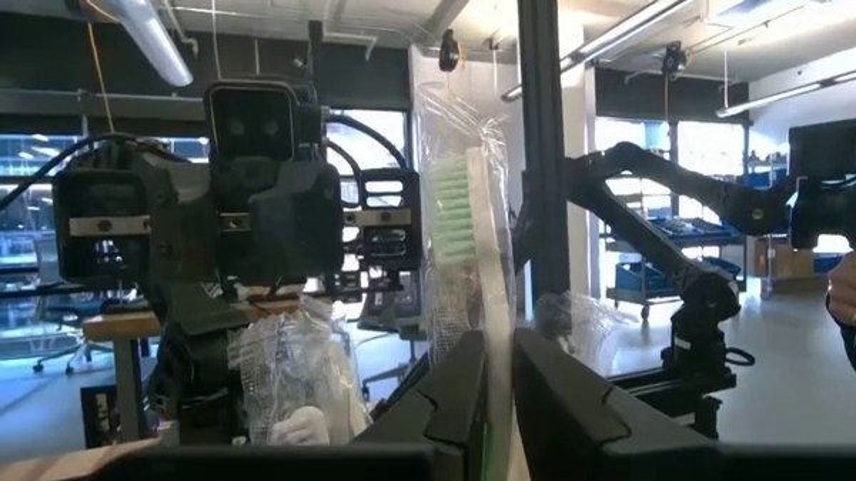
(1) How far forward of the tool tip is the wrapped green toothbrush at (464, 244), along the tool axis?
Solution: 17 mm
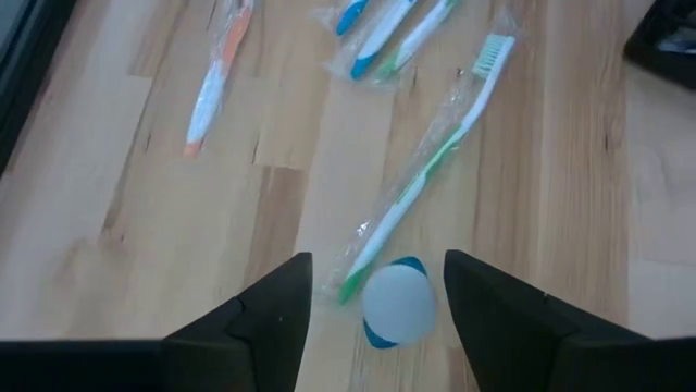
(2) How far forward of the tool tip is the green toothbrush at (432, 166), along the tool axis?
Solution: 97 mm
